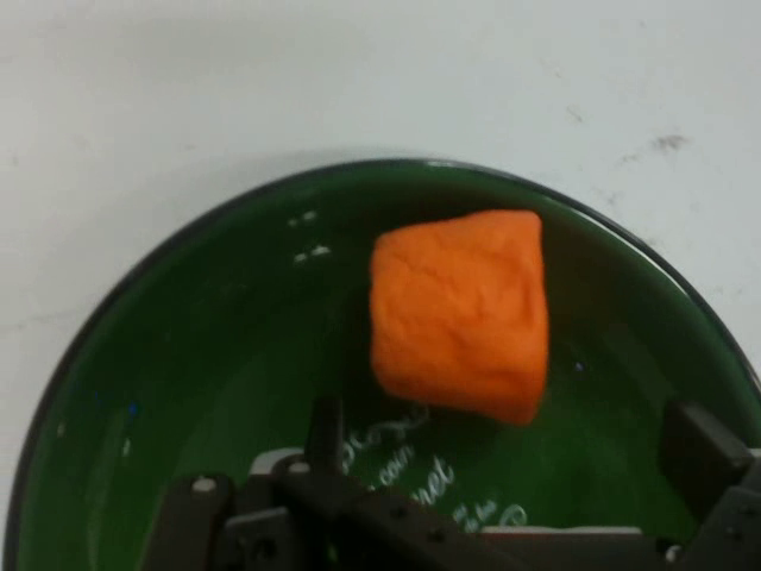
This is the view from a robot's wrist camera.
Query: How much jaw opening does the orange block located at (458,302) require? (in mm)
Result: 45 mm
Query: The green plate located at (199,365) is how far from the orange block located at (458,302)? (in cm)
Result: 9.6 cm
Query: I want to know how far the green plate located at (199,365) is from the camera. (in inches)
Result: 9.2 in
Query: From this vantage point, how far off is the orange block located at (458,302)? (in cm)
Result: 18.1 cm
